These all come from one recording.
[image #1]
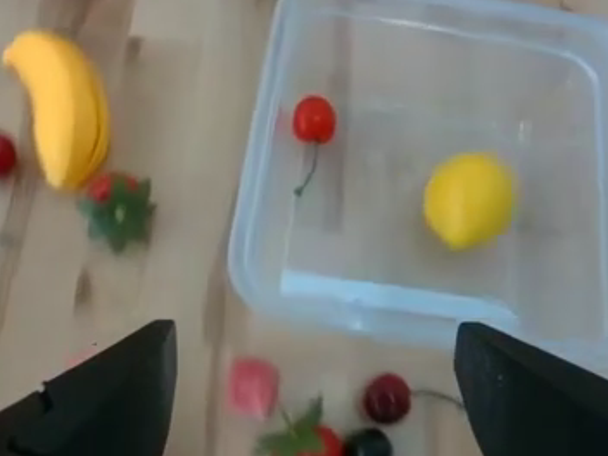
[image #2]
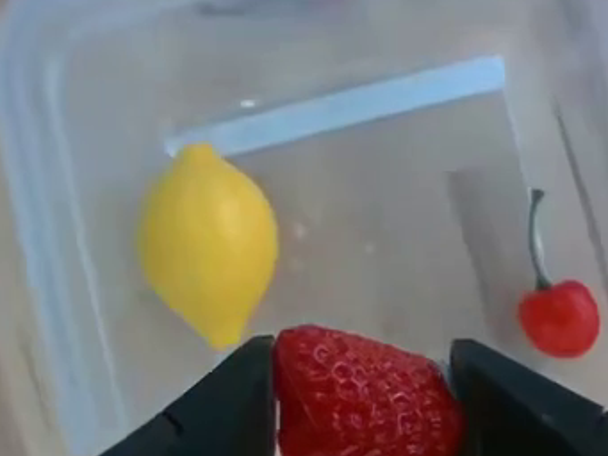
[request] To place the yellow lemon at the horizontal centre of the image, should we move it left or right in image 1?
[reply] left
